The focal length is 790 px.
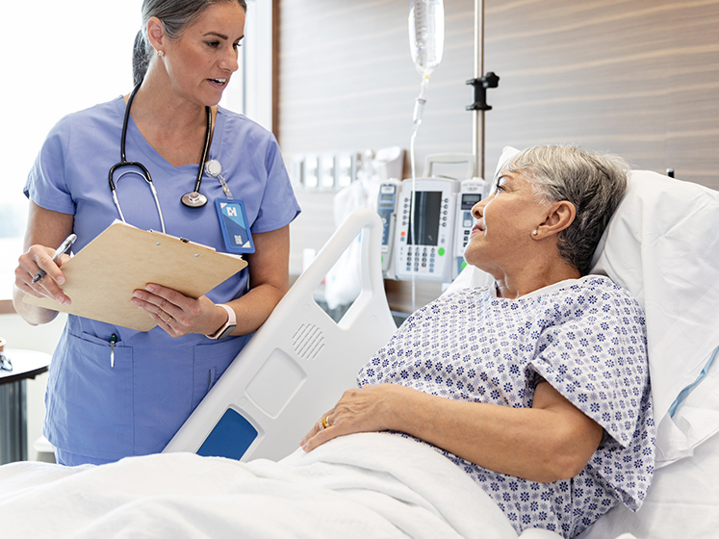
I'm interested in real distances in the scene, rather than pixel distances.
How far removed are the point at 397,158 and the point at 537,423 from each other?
192 centimetres

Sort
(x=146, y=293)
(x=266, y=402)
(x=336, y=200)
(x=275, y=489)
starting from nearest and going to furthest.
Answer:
(x=275, y=489), (x=146, y=293), (x=266, y=402), (x=336, y=200)

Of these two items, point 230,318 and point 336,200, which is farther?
point 336,200

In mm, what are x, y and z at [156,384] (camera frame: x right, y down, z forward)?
(-387, 219, 1514)

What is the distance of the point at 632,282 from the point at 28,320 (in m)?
1.13

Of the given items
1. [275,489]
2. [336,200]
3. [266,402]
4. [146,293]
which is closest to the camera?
[275,489]

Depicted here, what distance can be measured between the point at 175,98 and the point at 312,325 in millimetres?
536

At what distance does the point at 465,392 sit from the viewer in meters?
1.31

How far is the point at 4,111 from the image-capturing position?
3.19 m

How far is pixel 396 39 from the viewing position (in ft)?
9.87

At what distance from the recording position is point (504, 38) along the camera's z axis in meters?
2.55

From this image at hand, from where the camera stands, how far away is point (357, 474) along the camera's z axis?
116cm

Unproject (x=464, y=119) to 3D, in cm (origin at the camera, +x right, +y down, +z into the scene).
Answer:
(37, -52, 274)

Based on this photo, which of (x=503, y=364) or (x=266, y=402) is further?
(x=266, y=402)

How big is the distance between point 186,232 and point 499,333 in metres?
0.60

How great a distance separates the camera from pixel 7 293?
3202mm

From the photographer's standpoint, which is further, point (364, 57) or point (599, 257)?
point (364, 57)

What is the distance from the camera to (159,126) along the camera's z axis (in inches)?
59.8

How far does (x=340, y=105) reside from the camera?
3.31 metres

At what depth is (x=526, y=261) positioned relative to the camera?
4.73 ft

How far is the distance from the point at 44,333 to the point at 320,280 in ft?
6.28

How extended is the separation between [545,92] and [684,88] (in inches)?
19.4

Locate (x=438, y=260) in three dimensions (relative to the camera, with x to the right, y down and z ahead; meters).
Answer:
(0.25, -0.03, 2.46)
